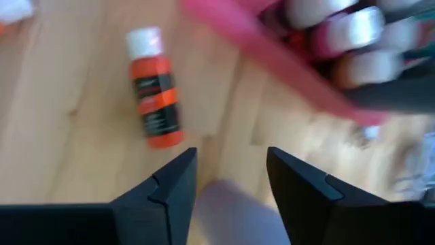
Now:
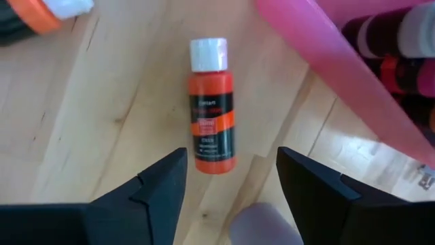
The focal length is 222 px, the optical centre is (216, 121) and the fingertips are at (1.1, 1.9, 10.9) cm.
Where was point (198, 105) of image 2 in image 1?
[140, 87]
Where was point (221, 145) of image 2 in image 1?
[165, 119]
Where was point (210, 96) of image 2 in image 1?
[149, 78]
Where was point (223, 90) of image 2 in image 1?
[160, 71]
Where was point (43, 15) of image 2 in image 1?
out of view
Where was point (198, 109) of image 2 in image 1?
[140, 90]
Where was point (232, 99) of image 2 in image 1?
[171, 79]
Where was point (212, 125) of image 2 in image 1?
[154, 102]
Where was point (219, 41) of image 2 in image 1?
[150, 29]
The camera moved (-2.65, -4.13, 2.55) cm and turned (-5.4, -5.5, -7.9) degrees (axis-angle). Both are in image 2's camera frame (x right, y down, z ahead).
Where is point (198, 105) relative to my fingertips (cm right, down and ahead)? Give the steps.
Match in image 1: (140, 87)
Lens distortion: small
Corrected for the turn = (140, 87) rotated by (5.4, 5.5, 7.9) degrees = (168, 58)
Shift in y = 58 − 105 = -47 px
Pixels from centre = 58 − 121 = -63 px
Depth = (focal length × move down − pixels from centre × move ahead) / shift = (222 × (-4.13) − (-63) × 2.55) / (-47) = (-916.86 − (-160.65)) / (-47) = -756.21 / (-47) = 16.1 cm
Right of the camera = (x − centre x) × depth / focal length = (198 − 216) × 16.1 / 222 = -1.3 cm
Down from the camera = (y − centre y) × depth / focal length = (105 − 121) × 16.1 / 222 = -1.2 cm
Offset = (right, down, depth) − fingertips = (-1.3, -1.2, 16.1) − (1.1, 1.9, 10.9) = (-2.4, -3.1, 5.2) cm
Would the fingertips close on that exact spot? no
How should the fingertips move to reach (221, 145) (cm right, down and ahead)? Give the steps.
Match in image 1: (165, 119)
Lens distortion: small
Corrected for the turn = (165, 119) rotated by (5.4, 5.5, 7.9) degrees = (189, 93)
Shift in y = 93 − 145 = -52 px
Pixels from centre = 93 − 121 = -28 px
Depth = (focal length × move down − pixels from centre × move ahead) / shift = (222 × (-4.13) − (-28) × 2.55) / (-52) = (-916.86 − (-71.4)) / (-52) = -845.46 / (-52) = 16.3 cm
Right of the camera = (x − centre x) × depth / focal length = (221 − 216) × 16.3 / 222 = 0.4 cm
Down from the camera = (y − centre y) × depth / focal length = (145 − 121) × 16.3 / 222 = 1.8 cm
Offset = (right, down, depth) − fingertips = (0.4, 1.8, 16.3) − (1.1, 1.9, 10.9) = (-0.7, -0.1, 5.4) cm
Would the fingertips close on that exact spot? no
